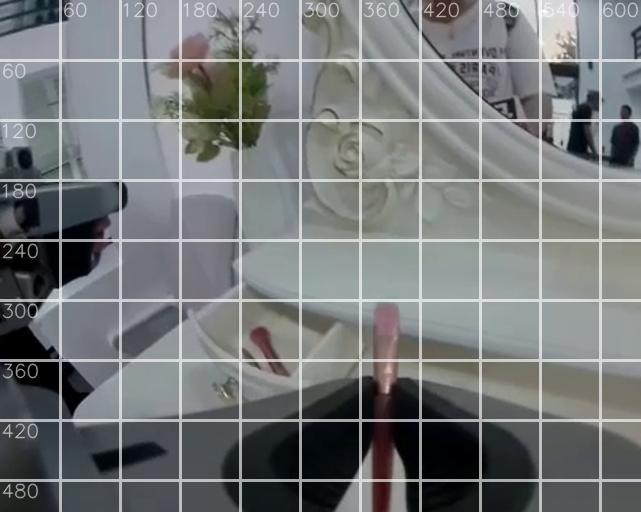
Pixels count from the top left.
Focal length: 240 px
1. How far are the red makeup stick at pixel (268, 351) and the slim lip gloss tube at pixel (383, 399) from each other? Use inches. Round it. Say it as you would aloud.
Seven inches.
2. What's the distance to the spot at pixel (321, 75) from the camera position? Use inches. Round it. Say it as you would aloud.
Nine inches.
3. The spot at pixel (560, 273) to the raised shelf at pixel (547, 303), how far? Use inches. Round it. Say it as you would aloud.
Two inches.
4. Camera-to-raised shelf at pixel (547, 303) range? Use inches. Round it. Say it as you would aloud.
Five inches.
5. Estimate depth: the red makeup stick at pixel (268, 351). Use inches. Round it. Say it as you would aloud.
Ten inches.
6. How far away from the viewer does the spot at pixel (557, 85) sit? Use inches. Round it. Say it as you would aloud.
Five inches.
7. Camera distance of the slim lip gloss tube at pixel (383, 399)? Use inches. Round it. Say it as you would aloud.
Four inches.
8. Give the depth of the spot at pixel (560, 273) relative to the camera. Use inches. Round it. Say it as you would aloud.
Six inches.
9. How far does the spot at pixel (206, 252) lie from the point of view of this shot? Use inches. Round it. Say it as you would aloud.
Twenty-five inches.
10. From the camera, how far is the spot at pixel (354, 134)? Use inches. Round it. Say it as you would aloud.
Nine inches.
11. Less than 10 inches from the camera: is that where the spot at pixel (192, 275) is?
No.
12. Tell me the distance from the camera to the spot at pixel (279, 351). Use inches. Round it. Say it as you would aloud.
Ten inches.
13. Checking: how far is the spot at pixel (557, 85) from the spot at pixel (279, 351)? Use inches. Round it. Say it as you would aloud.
Fifteen inches.
